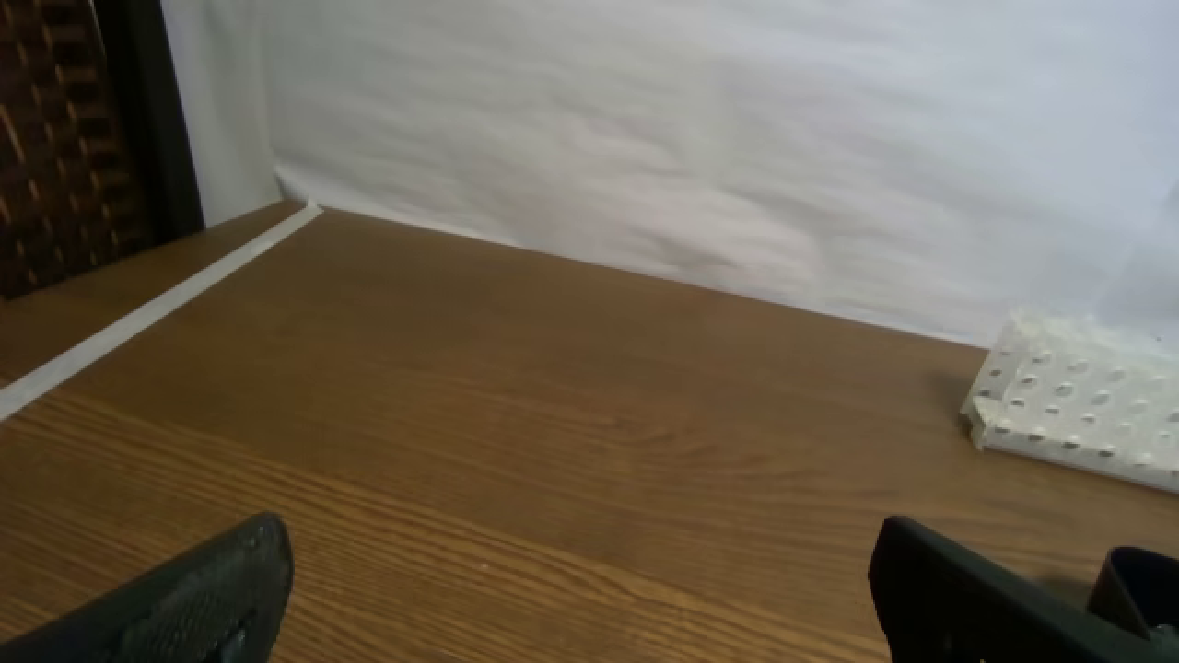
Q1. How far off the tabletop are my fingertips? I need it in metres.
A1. 0.177

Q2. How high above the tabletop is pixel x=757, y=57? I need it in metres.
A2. 0.227

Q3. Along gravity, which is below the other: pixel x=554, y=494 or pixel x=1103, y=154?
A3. pixel x=554, y=494

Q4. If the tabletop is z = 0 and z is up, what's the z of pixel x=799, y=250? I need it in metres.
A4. 0.060

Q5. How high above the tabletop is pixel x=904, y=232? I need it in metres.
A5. 0.098

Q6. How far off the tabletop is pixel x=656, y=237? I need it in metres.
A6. 0.045

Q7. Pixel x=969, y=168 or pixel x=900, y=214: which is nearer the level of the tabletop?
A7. pixel x=900, y=214

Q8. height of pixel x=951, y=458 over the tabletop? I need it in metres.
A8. 0.000

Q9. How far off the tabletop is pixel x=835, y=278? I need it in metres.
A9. 0.040

